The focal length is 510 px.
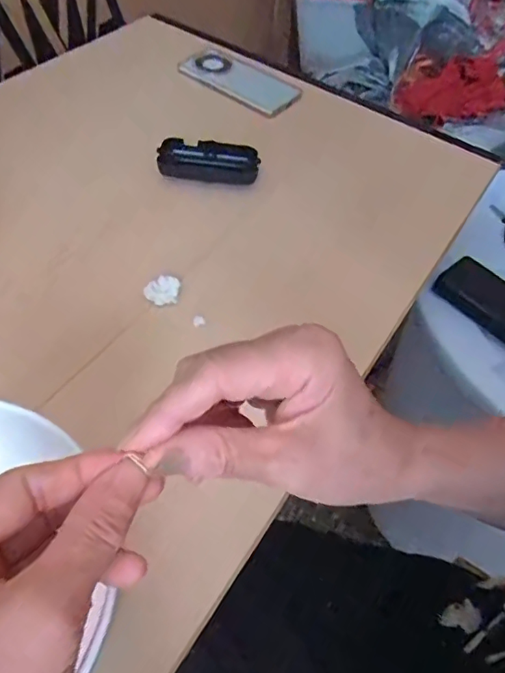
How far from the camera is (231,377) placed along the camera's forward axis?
20.8cm

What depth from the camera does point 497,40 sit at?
53.77 inches

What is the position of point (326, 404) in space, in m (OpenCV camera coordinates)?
(0.031, 0.029, 0.217)

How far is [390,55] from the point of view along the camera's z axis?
112.8 cm

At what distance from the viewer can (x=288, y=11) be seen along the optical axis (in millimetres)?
1233

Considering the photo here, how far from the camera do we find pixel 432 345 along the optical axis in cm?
61.5

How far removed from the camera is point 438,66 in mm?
1145

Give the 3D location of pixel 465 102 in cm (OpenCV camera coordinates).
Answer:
(47.1, -51.6, 113.4)

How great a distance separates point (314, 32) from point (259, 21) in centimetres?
13.7

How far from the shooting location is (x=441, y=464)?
0.260m

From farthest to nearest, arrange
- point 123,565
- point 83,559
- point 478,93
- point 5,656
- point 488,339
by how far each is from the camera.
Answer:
point 478,93 > point 488,339 > point 123,565 > point 83,559 > point 5,656

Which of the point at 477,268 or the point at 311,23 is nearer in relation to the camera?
the point at 477,268

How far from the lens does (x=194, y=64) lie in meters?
0.714

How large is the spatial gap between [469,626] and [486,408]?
25.3 centimetres

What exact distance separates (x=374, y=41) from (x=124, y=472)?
123.9 cm

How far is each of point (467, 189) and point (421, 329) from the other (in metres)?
0.195

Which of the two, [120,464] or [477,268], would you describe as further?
[477,268]

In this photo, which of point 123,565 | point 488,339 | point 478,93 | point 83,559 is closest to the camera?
point 83,559

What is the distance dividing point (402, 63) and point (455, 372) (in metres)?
0.836

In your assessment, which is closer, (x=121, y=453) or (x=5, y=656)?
(x=5, y=656)

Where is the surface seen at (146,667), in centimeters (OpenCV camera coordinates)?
(-6.7, 21.0, 32.5)

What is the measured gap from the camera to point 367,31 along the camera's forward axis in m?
1.144

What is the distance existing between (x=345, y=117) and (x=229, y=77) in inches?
6.77
